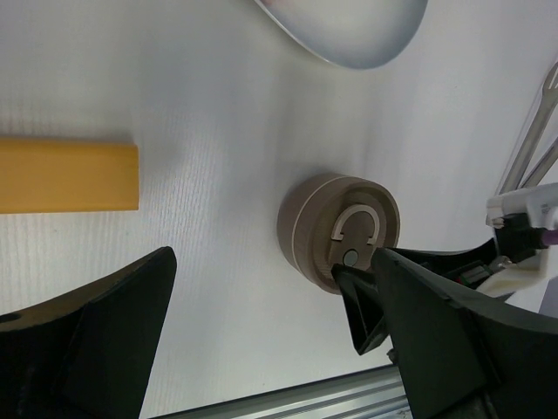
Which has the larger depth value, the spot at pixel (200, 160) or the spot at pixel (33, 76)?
spot at pixel (200, 160)
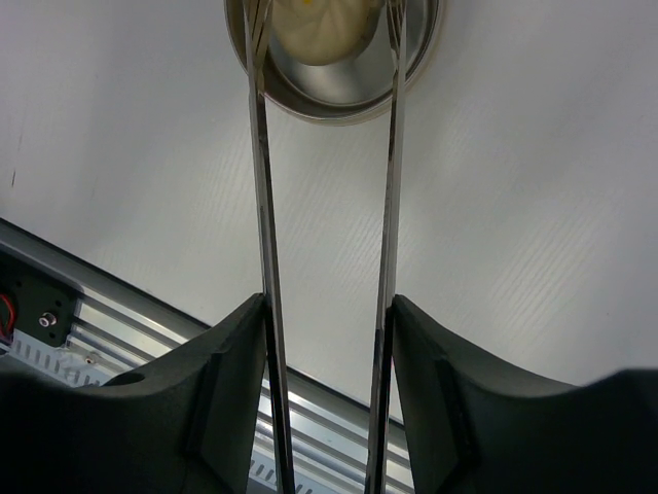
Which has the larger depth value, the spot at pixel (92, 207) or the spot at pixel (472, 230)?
spot at pixel (92, 207)
